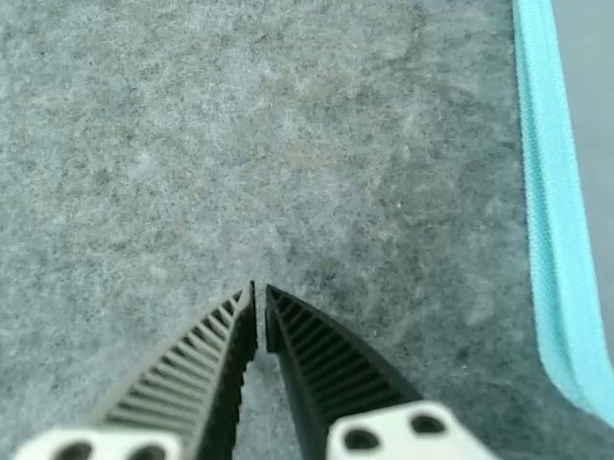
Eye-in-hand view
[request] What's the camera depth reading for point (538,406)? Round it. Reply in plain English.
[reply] It's roughly 5 inches from the lens.
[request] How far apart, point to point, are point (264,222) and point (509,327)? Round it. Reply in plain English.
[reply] Best guess: 4 inches.
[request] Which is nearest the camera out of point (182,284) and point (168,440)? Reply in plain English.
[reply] That's point (168,440).
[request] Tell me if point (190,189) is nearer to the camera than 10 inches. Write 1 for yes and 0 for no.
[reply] 1
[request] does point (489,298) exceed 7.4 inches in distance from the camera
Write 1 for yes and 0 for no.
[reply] 0
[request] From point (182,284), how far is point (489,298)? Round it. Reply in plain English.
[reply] About 4 inches, straight-line.
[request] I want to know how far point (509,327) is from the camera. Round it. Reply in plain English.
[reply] Maybe 6 inches.
